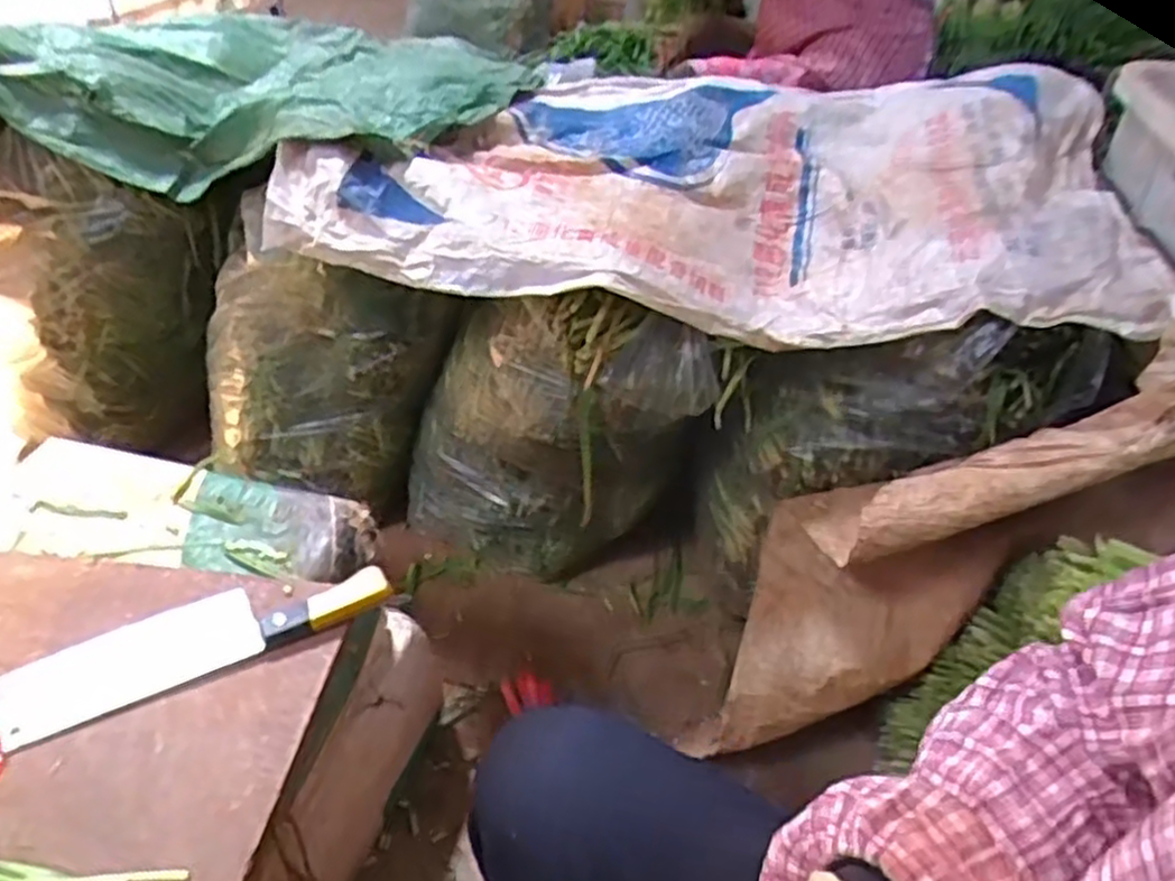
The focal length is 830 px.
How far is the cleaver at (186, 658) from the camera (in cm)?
61.8
